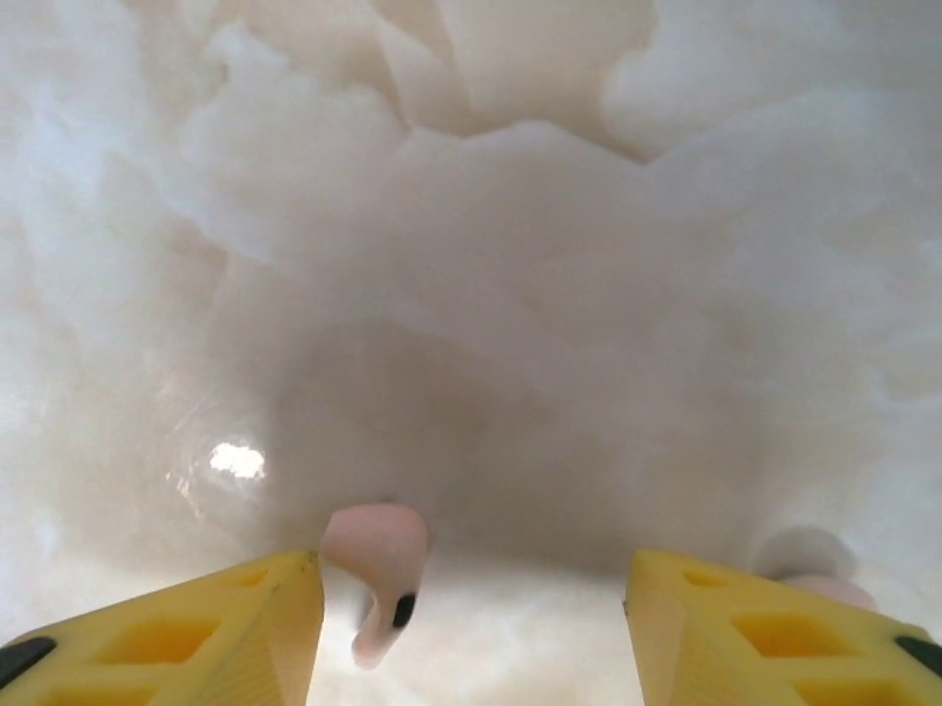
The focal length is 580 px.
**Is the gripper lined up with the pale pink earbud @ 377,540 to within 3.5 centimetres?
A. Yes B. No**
A.

